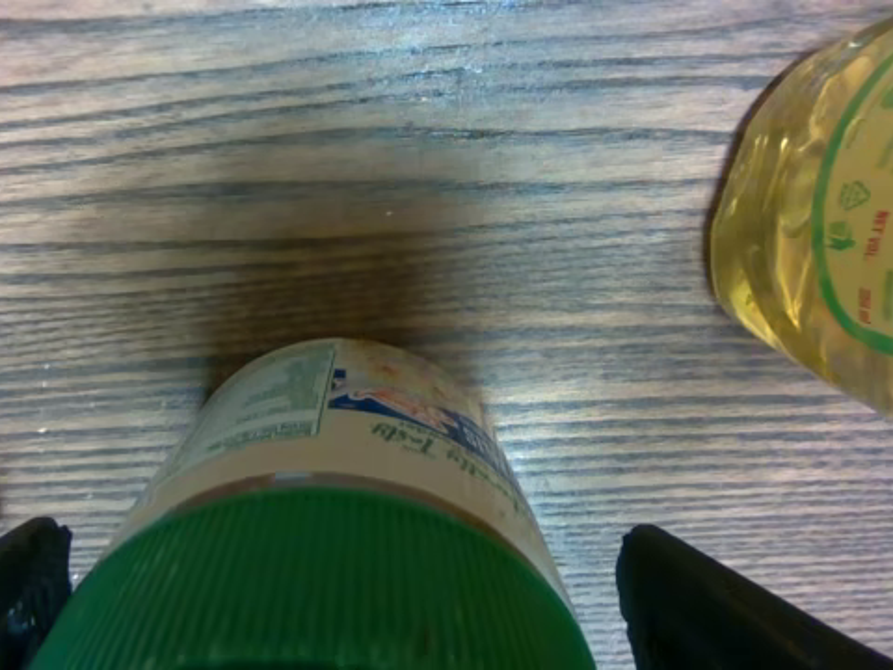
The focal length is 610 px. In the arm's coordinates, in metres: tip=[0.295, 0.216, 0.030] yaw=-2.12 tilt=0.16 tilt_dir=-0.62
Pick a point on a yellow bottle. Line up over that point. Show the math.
Yellow bottle: at (834, 242)
Going straight down, the gripper lands at: (357, 448)
Gap right in the picture ≈ 0.069 m
Gap up in the picture ≈ 0.049 m
Picture right, in the arm's axes = (cos(yaw), sin(yaw)) = (cos(-2.12), sin(-2.12)) = (-0.522, -0.853)
Picture up, in the arm's axes = (-sin(yaw), cos(yaw)) = (0.853, -0.522)
Move = gap right × picture right + gap up × picture up = 0.069 × (-0.522, -0.853) + 0.049 × (0.853, -0.522) = (0.006, -0.084) m
Target = tip + move = (0.295, 0.216) + (0.006, -0.084) = (0.301, 0.132) m
Distance to move = √(0.006² + (-0.084)²) = 0.084 m
Lined up before moving (within 0.02 m)? 0.084 ≥ 0.02, so no
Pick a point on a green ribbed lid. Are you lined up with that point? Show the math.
Green ribbed lid: at (313, 577)
Going straight down, the gripper lands at: (357, 448)
Gap right in the picture ≈ -0.005 m
Gap up in the picture ≈ 0.020 m (measured parallel to the ground, though from here the point appears below the landing spot)
Picture right, in the arm's axes = (cos(yaw), sin(yaw)) = (cos(-2.12), sin(-2.12)) = (-0.522, -0.853)
Picture up, in the arm's axes = (-sin(yaw), cos(yaw)) = (0.853, -0.522)
Move = gap right × picture right + gap up × picture up = -0.005 × (-0.522, -0.853) + 0.020 × (0.853, -0.522) = (0.020, -0.006) m
Target = tip + move = (0.295, 0.216) + (0.020, -0.006) = (0.315, 0.210) m
Distance to move = √(0.020² + (-0.006)²) = 0.021 m
Lined up (within 0.02 m)? 0.021 ≥ 0.02, so no
